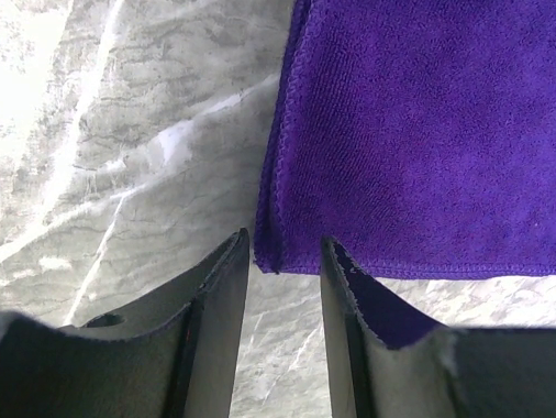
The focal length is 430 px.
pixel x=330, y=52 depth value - 0.129 metres
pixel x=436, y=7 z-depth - 0.131 metres
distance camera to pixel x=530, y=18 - 0.142 metres
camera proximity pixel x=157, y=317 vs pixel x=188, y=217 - Pixel x=157, y=317
